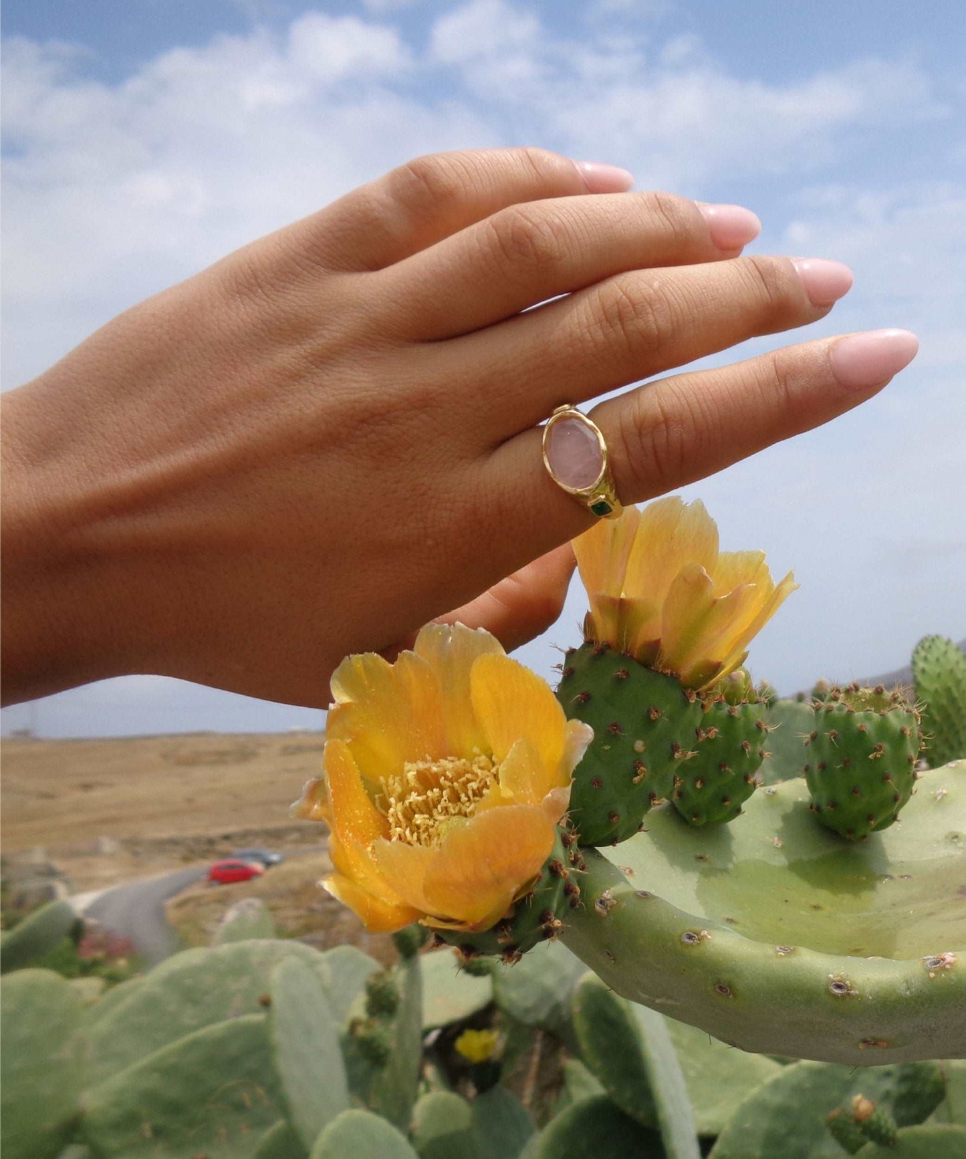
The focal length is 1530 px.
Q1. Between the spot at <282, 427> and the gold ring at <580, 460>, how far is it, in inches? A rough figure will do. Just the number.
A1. 3

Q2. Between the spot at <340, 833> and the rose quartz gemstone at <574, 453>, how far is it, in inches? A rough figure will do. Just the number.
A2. 4

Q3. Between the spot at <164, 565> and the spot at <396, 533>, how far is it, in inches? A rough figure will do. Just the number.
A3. 2

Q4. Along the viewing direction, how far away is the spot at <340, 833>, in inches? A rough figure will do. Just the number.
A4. 9

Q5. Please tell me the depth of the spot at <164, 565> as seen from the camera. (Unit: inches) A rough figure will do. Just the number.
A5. 13

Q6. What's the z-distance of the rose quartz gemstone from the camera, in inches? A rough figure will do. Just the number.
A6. 12

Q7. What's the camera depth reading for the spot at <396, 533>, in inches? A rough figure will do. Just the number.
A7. 13

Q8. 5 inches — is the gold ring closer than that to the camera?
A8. nope

